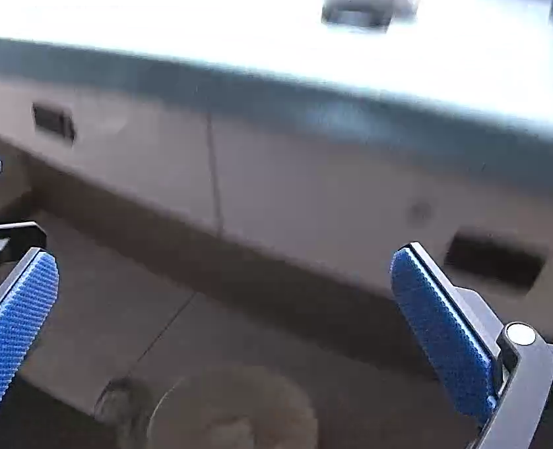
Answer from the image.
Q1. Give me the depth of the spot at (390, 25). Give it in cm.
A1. 28.8 centimetres

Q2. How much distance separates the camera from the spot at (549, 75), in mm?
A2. 226 millimetres

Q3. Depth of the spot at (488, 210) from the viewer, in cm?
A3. 24.2 centimetres

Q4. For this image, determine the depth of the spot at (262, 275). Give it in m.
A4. 0.855 metres

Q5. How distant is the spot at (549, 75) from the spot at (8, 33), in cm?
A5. 49.2 centimetres

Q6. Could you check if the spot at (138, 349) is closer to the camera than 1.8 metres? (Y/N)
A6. Y

